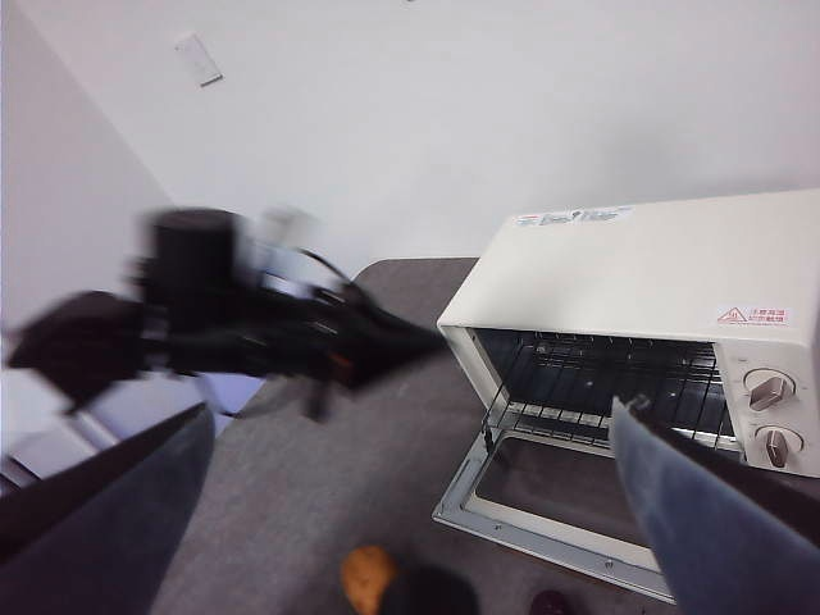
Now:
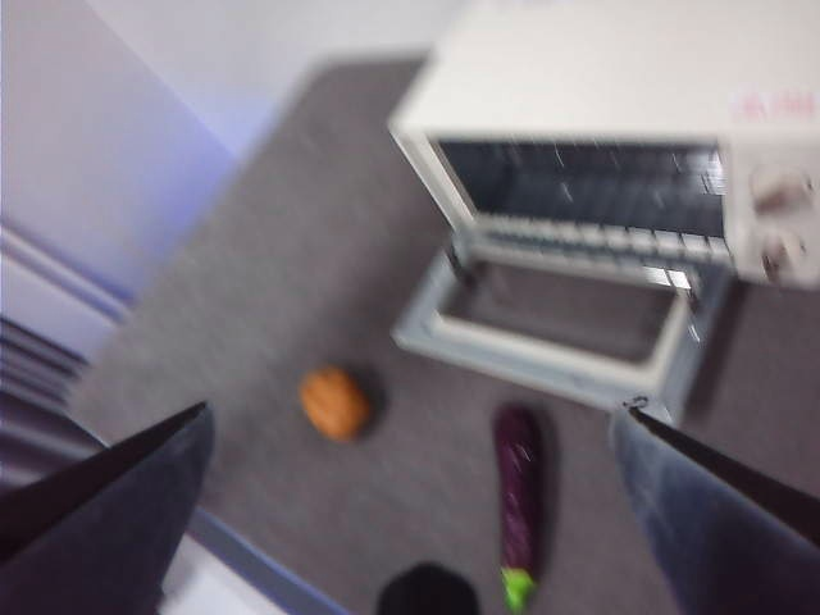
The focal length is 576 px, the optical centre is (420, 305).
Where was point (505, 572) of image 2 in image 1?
out of view
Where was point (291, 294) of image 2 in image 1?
[335, 471]
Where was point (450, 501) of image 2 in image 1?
out of view
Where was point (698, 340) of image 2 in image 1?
hidden
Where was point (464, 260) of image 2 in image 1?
[498, 442]
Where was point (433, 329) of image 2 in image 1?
[470, 509]
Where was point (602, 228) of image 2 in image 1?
hidden
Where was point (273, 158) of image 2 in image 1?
hidden
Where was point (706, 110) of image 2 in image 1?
[698, 321]
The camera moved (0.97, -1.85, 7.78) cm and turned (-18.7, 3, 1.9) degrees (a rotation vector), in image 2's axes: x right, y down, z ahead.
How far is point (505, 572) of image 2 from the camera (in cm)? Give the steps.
Match in image 1: out of view, so can't triangulate
Depth: about 46.7 cm
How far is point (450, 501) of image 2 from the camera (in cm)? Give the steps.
Match in image 1: out of view, so can't triangulate
Depth: about 54.5 cm
